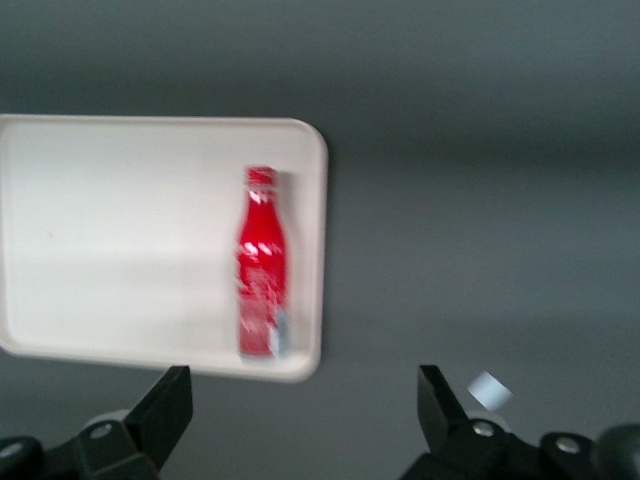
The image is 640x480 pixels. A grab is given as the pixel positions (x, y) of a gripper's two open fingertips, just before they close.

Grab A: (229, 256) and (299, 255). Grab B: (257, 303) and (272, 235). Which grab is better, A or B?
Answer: A

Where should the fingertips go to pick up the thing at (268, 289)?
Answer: [[231, 266], [297, 267]]

